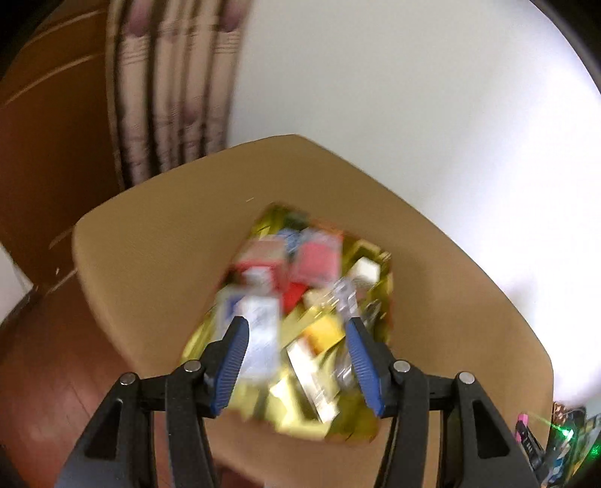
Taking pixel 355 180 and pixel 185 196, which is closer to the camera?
pixel 185 196

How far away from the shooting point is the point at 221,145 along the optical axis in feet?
2.612

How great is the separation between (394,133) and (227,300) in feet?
1.727

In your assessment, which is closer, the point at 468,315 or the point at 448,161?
the point at 468,315

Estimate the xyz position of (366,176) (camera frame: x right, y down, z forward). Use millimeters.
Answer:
(166, -193, 500)

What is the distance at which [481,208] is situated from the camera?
419mm

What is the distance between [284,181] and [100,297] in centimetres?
34.5

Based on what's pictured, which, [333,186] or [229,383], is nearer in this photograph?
[229,383]

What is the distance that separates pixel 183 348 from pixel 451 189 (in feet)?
1.991

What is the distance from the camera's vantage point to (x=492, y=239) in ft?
1.416

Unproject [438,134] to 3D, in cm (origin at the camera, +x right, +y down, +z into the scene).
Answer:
(32.8, -28.5, 39.6)

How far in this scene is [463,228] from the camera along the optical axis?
1.558 ft

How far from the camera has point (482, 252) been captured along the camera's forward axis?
18.32 inches

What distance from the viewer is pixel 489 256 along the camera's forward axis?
0.456 metres

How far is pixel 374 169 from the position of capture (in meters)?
0.550

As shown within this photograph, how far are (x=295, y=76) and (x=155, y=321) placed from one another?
672mm

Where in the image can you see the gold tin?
(379, 258)

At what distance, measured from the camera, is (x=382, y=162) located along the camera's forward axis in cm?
52.6
